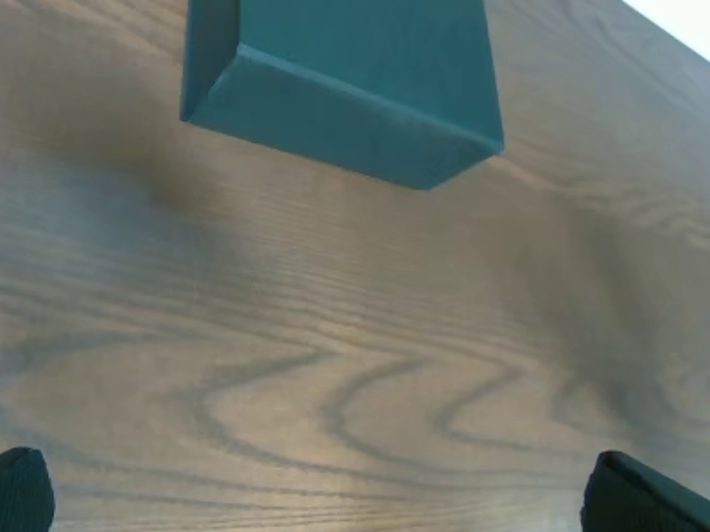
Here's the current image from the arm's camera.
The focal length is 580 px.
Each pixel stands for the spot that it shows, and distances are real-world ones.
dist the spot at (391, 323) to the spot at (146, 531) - 0.214 meters
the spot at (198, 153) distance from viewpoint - 0.366 meters
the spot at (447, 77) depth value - 0.388 meters
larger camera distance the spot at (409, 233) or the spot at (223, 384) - the spot at (409, 233)
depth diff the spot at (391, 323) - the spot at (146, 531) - 0.136 meters
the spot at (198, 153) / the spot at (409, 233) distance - 0.177 meters
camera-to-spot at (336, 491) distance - 0.365 meters
